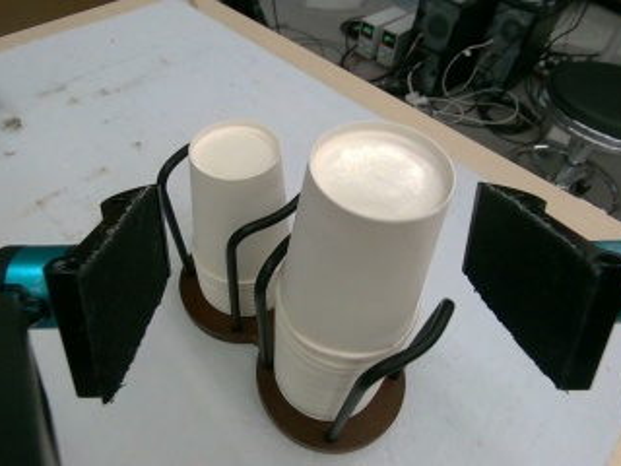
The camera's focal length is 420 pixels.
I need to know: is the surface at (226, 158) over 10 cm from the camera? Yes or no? yes
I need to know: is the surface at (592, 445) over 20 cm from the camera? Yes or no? yes
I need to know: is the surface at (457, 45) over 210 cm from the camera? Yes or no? no
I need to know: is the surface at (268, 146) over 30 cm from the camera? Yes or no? no
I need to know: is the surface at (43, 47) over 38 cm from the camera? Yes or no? yes
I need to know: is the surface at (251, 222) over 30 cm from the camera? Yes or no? no
